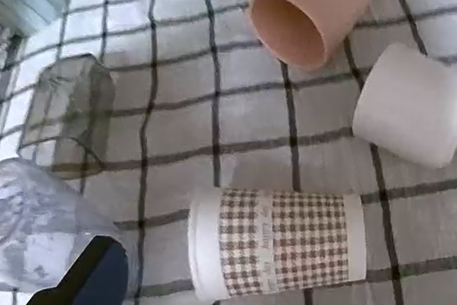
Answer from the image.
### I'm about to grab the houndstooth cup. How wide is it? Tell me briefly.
Just about 56 millimetres.

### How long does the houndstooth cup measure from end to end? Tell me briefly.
About 95 millimetres.

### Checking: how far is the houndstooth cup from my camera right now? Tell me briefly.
Its depth is about 236 millimetres.

